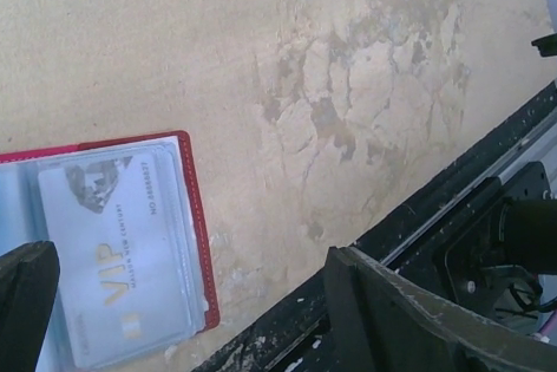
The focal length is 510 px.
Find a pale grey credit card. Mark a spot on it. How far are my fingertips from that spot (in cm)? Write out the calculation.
Where the fingertips would meet: at (189, 257), depth ≈ 14.8 cm
Pale grey credit card: at (113, 227), depth ≈ 22.7 cm
Ahead = object depth − fingertip depth = 22.7 − 14.8 = 7.9 cm
Right of the fingertips ≈ -3.8 cm
Down from the fingertips ≈ 0.0 cm
Distance = √(ahead² + right² + down²) = √(7.9² + (-3.8)² + 0.0²) = 8.8 cm
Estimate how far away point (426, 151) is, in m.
0.402
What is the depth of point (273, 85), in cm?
31.1
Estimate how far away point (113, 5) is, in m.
0.252
